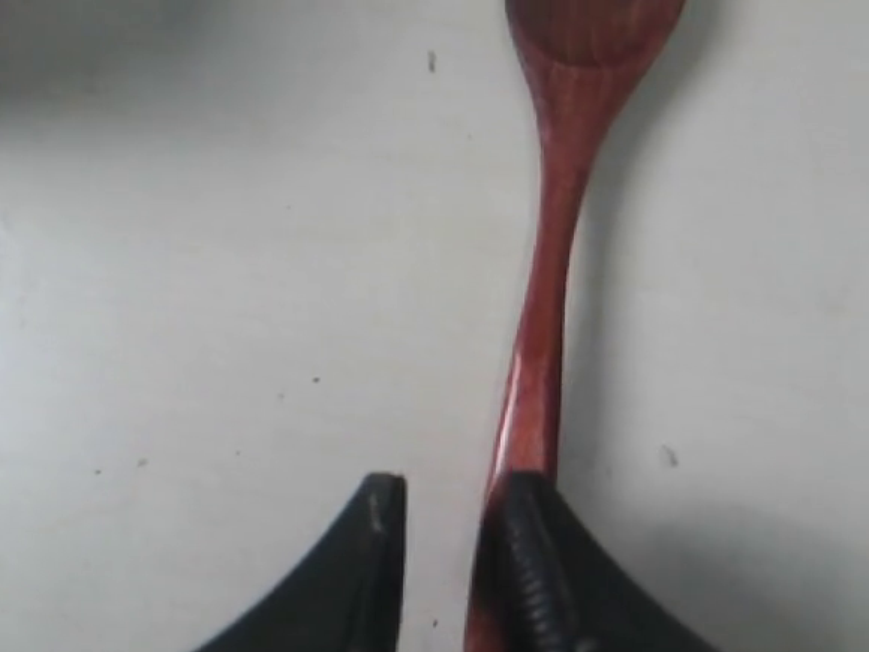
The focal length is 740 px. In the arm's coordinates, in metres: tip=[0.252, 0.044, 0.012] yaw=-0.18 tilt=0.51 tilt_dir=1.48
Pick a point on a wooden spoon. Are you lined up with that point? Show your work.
Wooden spoon: pixel (547, 300)
Spot straight below the gripper: (463, 508)
Error right in the picture ≈ 0.017 m
Error up in the picture ≈ 0.042 m
Picture right, in the arm's axes = (cos(yaw), sin(yaw)) = (cos(-0.18), sin(-0.18)) = (0.984, -0.179)
Picture up, in the arm's axes = (-sin(yaw), cos(yaw)) = (0.179, 0.984)
Move = error right × picture right + error up × picture up = 0.017 × (0.984, -0.179) + 0.042 × (0.179, 0.984) = (0.024, 0.038) m
New position = tip + move = (0.252, 0.044) + (0.024, 0.038) = (0.276, 0.082) m
Length of the move = √(0.024² + 0.038²) = 0.045 m
Lined up (within 0.02 m)? 0.045 ≥ 0.02, so no
